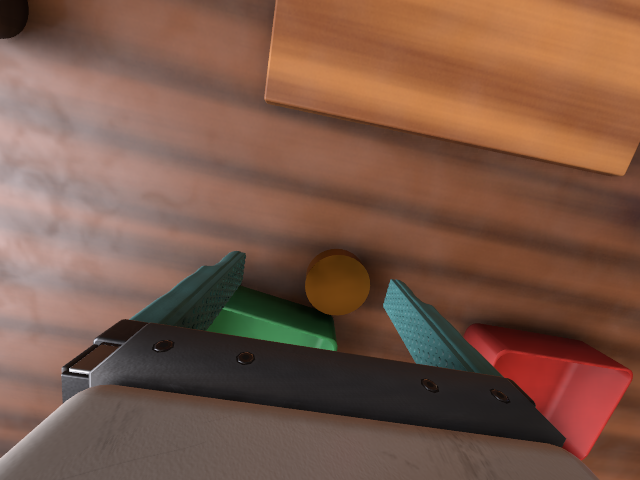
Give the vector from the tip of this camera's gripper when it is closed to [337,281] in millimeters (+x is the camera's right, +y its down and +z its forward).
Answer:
(16, 2, 6)

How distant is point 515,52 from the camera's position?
0.16 m

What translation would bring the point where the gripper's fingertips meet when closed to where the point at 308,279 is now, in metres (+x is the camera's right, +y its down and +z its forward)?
(-0.007, 0.000, 0.005)

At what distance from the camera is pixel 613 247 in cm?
20.8

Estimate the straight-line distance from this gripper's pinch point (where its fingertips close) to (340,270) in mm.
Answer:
20

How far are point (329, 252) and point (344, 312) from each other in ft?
0.17

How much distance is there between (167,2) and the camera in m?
0.16

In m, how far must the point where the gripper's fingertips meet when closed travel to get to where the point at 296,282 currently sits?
0.03

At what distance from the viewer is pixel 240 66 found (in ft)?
0.55

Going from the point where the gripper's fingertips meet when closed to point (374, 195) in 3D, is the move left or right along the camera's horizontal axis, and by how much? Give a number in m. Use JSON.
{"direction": "right", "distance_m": 0.046}

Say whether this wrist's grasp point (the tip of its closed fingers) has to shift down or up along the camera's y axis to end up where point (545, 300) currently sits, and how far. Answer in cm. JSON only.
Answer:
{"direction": "down", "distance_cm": 2.4}

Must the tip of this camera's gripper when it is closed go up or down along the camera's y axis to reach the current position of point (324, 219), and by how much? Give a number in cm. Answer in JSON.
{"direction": "up", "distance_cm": 4.8}

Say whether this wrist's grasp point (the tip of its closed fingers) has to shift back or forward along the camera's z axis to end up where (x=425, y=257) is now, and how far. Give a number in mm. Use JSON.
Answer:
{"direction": "forward", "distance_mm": 23}

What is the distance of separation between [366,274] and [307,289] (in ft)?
0.16

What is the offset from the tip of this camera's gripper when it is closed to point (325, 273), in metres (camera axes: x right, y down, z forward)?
(0.007, -0.005, 0.004)

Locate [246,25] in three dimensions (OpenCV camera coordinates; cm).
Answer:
(-5.0, -14.7, 16.3)

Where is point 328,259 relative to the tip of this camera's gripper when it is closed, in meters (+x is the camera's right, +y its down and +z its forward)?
(0.009, -0.016, 0.002)

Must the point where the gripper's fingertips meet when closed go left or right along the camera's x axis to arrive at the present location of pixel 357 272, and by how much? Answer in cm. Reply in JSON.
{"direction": "right", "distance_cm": 3.2}

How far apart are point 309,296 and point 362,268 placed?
0.157 ft

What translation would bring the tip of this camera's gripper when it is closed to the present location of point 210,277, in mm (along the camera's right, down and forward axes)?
(-55, -11, -58)
